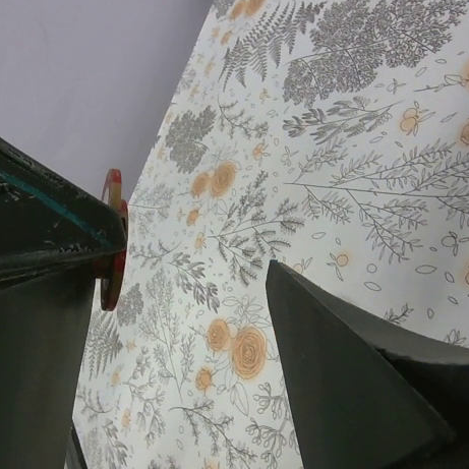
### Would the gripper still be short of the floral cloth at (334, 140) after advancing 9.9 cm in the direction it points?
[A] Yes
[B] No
A

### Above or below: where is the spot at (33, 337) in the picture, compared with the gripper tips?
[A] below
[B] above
A

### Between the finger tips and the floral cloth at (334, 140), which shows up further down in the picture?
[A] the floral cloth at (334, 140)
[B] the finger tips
B

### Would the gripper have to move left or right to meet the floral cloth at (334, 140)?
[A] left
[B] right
B

